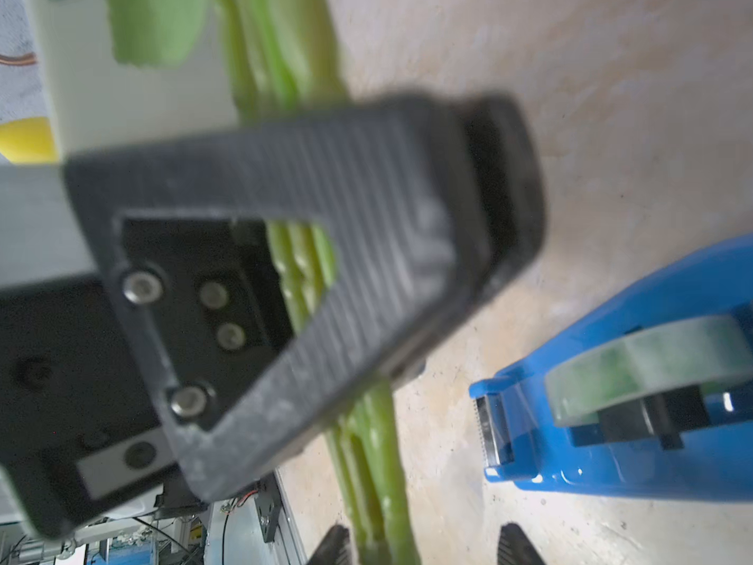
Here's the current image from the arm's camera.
How big is the sideways gap from the hand to the pale tape roll at pixel (653, 359), and which way (inches)? Answer in JSON. Positive means left.
Answer: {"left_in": -2.0}
Wrist camera view: which way, up or down, to aim the gripper at the pale tape roll at pixel (653, 359)? Answer in JSON.
Answer: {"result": "up"}
Could you estimate how far the pale tape roll at pixel (653, 359) is from the camera (inches)? Answer in JSON.
Answer: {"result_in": 3.1}
